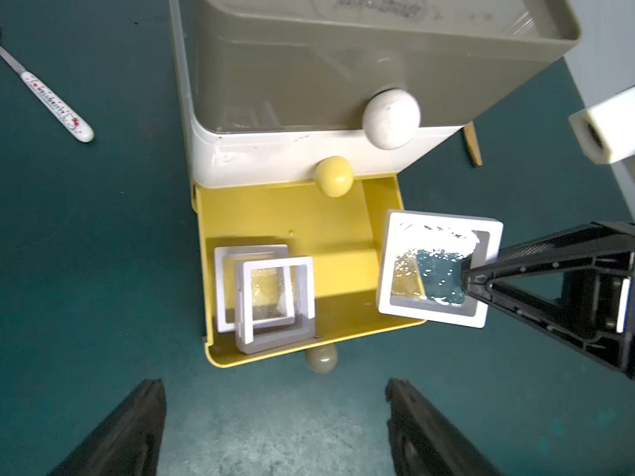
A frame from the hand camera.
the white patterned handle seen at (x=73, y=123) above/below tool axis (wrist cam): up 4.6 centimetres
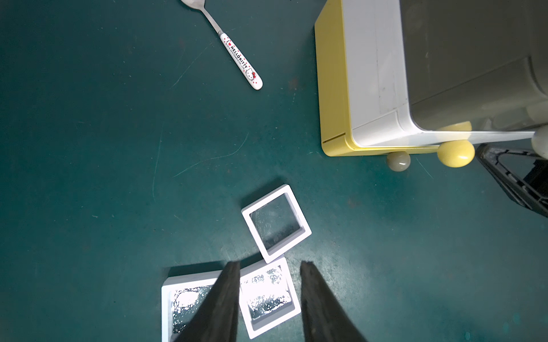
the white patterned handle seen at (x=252, y=76) above/below tool axis (wrist cam): up 7.3 centimetres
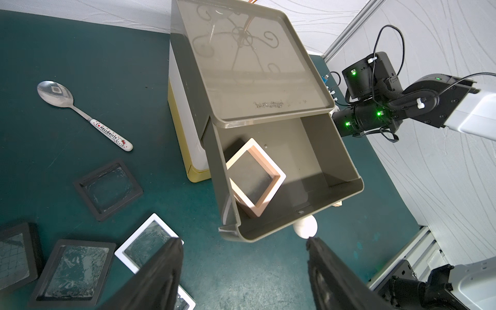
the spoon seen at (x=52, y=92) above/below tool axis (wrist cam): up 3.8 centimetres
